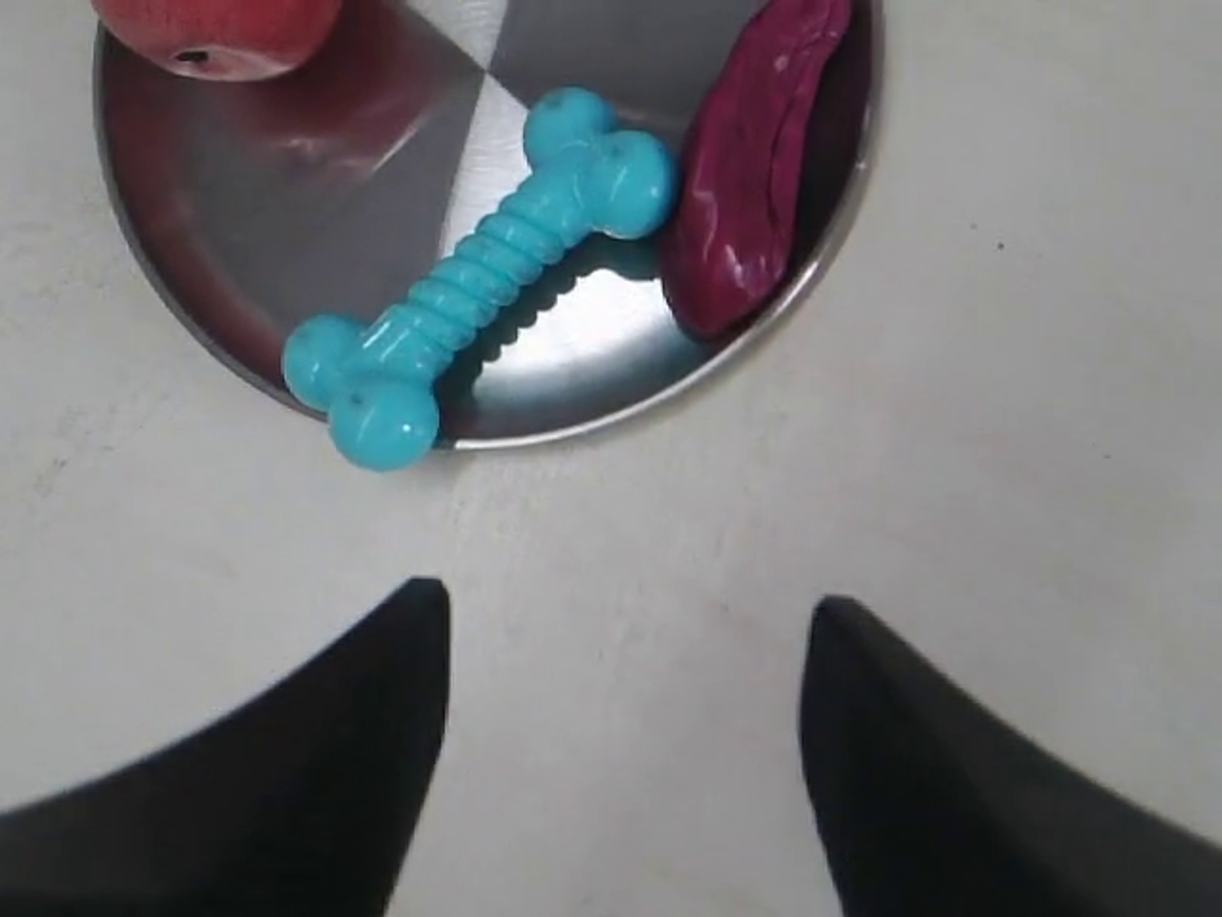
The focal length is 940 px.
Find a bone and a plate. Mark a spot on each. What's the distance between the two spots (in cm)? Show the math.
Bone: pixel (480, 277), depth ≈ 28.3 cm
Plate: pixel (212, 251), depth ≈ 31.8 cm
Difference in the image plane ≈ 9.5 cm
Depth difference = 31.8 − 28.3 = 3.5 cm
Straight-line distance = √(difference in the image plane² + depth difference²) = √(9.5² + 3.5²) = 10.1 cm
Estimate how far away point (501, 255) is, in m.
0.28
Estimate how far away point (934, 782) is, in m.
0.08
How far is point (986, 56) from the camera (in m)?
0.32
